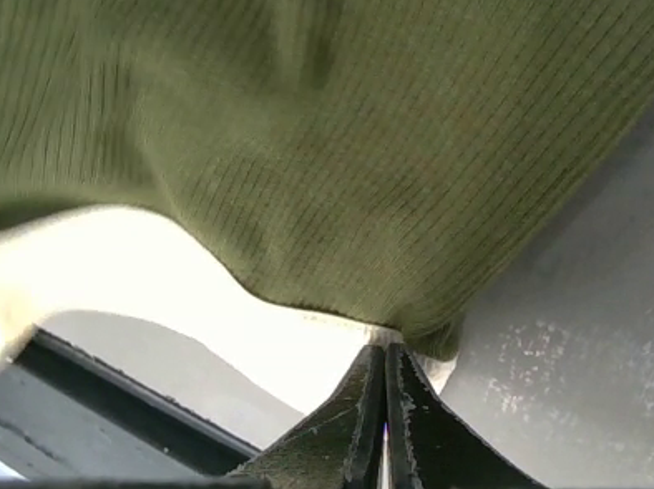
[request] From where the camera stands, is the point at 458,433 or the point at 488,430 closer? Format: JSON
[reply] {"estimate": "point at 458,433"}
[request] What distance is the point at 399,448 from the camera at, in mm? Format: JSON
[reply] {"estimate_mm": 87}
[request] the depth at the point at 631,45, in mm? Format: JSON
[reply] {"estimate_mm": 89}
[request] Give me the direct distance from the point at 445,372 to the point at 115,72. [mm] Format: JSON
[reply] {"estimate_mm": 96}
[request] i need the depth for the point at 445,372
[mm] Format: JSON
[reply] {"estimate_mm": 149}
